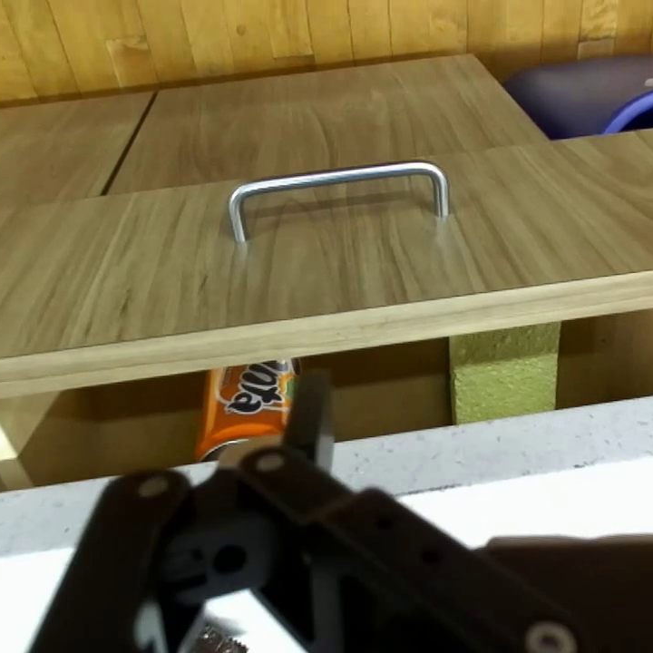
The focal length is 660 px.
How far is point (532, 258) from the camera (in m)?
0.30
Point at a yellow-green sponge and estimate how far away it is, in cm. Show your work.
Position in the image: (501, 359)
Endpoints: (452, 380), (556, 366)
Size in the image = √((556 − 452)² + (380 − 366)²) = 105 px
Real size ≈ 6.8 cm
Depth = focal length × real size ÷ size in the image = 660 × 6.8 ÷ 105 = 42.7 cm
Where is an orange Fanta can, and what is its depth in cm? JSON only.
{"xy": [248, 388], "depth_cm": 34.5}
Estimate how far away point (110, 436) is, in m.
0.42
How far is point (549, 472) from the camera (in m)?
0.28
